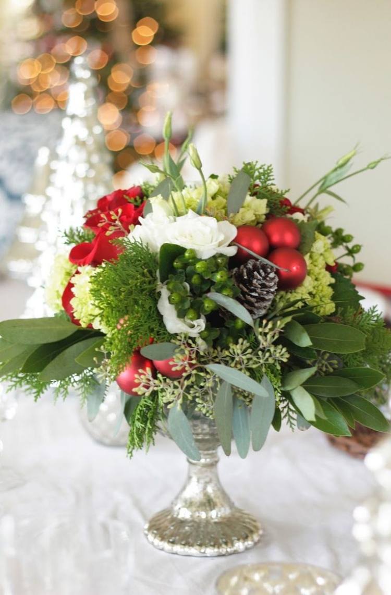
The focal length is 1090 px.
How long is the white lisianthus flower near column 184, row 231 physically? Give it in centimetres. 8.2
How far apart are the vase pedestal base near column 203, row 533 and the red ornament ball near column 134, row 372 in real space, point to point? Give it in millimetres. 186
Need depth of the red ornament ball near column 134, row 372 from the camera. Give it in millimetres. 937
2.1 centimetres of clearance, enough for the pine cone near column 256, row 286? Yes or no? no
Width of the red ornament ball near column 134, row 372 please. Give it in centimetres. 3.4
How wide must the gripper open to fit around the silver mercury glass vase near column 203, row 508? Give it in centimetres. 13.2
